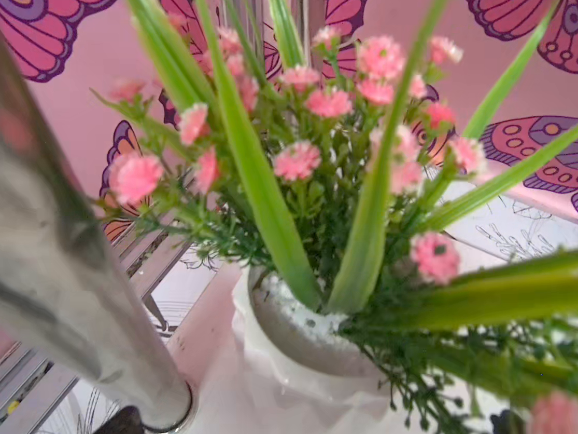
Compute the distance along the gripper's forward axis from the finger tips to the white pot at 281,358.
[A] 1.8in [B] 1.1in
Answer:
[B]
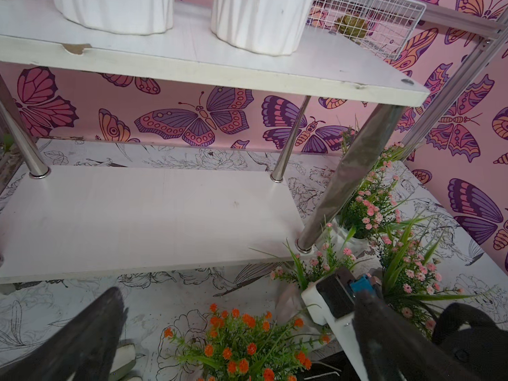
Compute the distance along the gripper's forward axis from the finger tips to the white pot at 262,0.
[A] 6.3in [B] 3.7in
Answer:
[A]
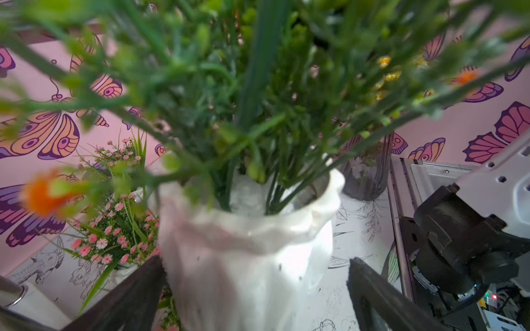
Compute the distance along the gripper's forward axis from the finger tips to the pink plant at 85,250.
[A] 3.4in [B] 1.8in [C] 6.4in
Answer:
[A]
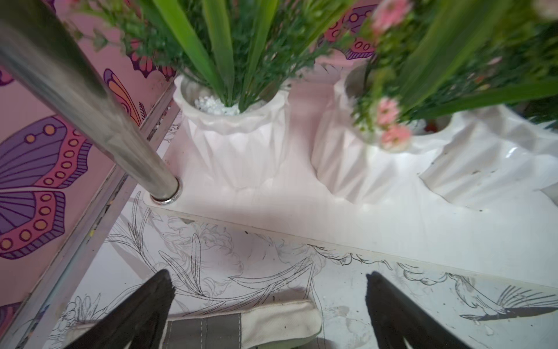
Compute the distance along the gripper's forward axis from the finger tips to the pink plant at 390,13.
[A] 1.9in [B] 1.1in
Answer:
[B]
